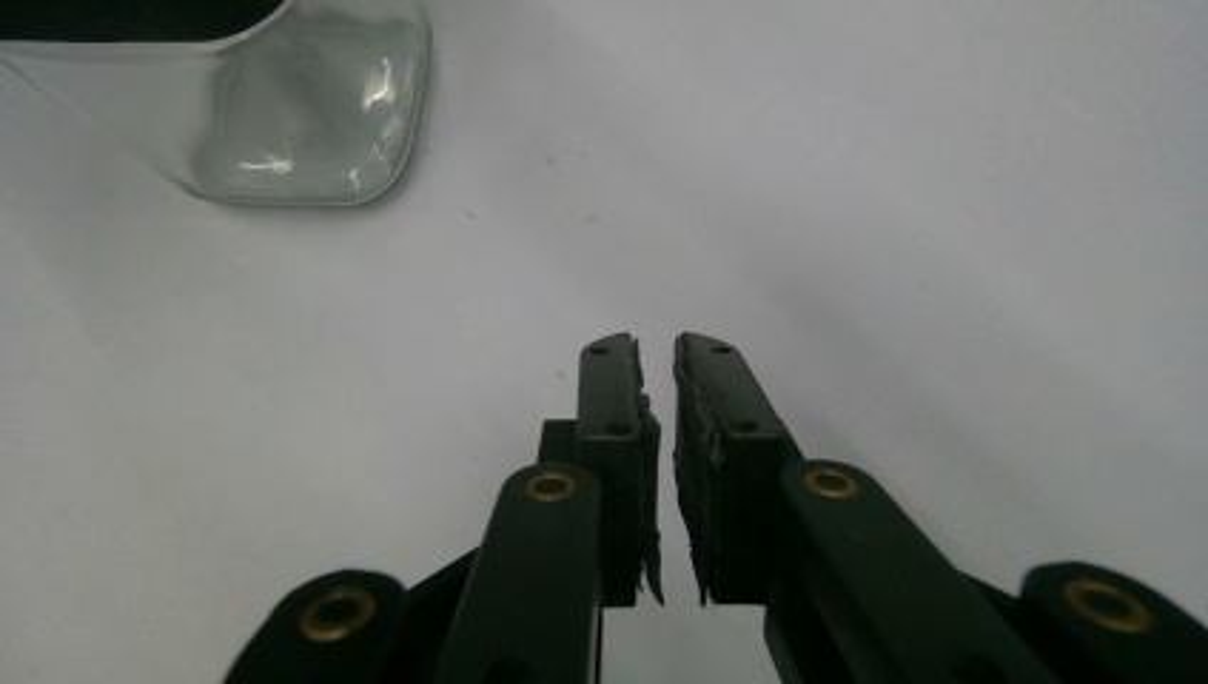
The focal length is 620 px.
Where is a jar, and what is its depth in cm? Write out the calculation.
Location: (306, 115)
Edges: (66, 104), (420, 104)
Span in the image = 420 - 66 = 354 px
Actual span ≈ 11.1 cm
Depth = focal length * actual span / span in the image = 620 * 11.1 / 354 = 19.4 cm
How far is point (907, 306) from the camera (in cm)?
16.2
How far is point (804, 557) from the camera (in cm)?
6.2
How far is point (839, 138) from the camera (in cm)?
17.6
